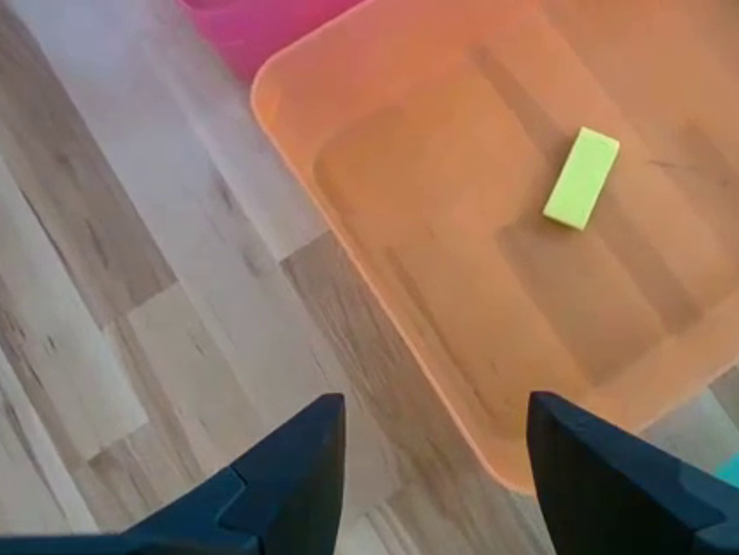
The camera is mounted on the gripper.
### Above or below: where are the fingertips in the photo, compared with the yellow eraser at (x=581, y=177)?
below

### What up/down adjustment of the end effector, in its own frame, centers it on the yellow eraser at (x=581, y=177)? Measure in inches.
up by 1.0in

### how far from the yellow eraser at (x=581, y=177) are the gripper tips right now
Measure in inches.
approx. 7.5in

